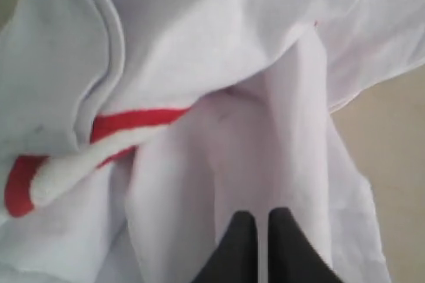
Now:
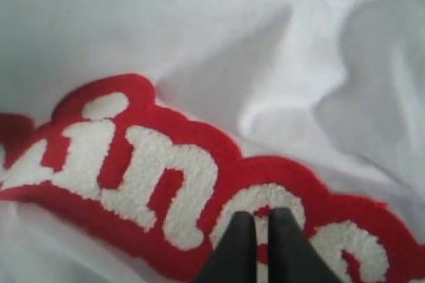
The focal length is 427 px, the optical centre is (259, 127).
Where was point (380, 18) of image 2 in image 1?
out of view
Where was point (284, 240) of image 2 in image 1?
on the gripper
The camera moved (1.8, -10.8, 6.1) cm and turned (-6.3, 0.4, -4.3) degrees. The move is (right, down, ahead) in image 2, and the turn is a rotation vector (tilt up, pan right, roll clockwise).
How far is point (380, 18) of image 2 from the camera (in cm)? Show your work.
Same point in image 1: out of view, so can't triangulate
Estimated depth: about 17.3 cm
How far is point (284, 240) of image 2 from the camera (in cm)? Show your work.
Same point in image 1: it moves with the camera, so can't triangulate
Estimated depth: about 9.4 cm
